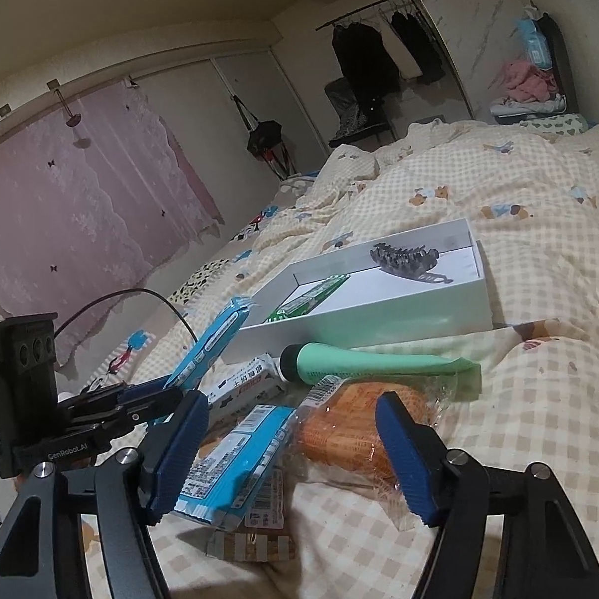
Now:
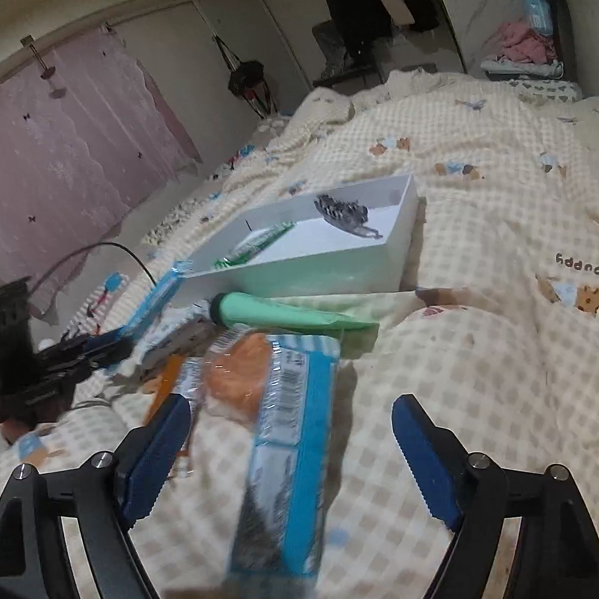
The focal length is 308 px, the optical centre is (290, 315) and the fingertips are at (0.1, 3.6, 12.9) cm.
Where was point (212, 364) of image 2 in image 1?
[307, 420]
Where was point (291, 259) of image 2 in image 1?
[367, 305]
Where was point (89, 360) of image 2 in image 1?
[127, 412]
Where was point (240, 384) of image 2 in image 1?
[354, 440]
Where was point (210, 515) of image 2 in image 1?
out of view
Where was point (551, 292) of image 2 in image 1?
out of view
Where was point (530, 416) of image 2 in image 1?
out of view
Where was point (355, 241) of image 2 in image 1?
[426, 286]
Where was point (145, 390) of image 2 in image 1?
[203, 454]
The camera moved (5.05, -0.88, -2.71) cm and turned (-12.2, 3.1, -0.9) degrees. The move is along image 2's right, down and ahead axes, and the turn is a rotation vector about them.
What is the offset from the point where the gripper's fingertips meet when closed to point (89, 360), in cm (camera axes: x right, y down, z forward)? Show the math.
Match in image 1: (127, 412)
Lens distortion: too large to triangulate
Estimated depth ≈ 22.0 cm
Right of the camera ≈ -17.2 cm
Down from the camera ≈ 3.8 cm
Offset = (right, down, depth) - fingertips = (-17.2, 3.8, 22.0) - (0.1, 3.6, 12.9) = (-17.3, 0.2, 9.1) cm
Between the fingers? no
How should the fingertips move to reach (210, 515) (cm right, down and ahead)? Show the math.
Match in image 1: out of view, so can't triangulate
Estimated depth ≈ 12.8 cm
Right of the camera ≈ -4.0 cm
Down from the camera ≈ 10.1 cm
Offset = (right, down, depth) - fingertips = (-4.0, 10.1, 12.8) - (0.1, 3.6, 12.9) = (-4.1, 6.5, -0.1) cm
Between the fingers? no
